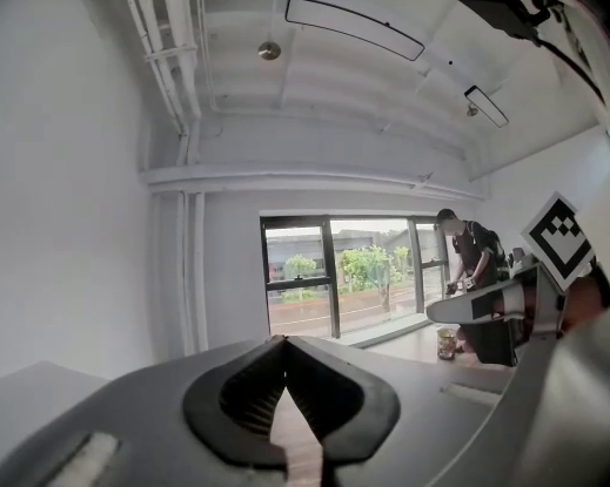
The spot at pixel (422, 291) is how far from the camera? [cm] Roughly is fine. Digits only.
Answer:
272
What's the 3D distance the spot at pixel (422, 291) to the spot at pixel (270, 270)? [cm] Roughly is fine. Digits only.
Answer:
255
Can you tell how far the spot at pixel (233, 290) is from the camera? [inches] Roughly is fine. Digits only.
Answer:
64
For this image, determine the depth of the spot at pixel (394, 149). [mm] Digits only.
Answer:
2489
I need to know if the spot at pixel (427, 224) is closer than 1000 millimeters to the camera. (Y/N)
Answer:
N.
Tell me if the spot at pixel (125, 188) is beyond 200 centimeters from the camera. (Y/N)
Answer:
N.
